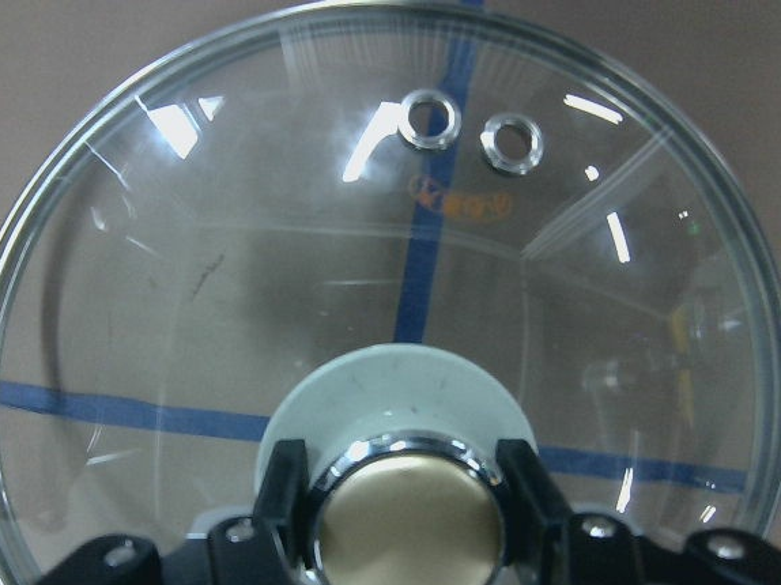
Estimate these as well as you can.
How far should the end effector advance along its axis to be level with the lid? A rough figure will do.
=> 2 in
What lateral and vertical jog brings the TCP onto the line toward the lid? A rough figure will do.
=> left 1 in, then up 3 in
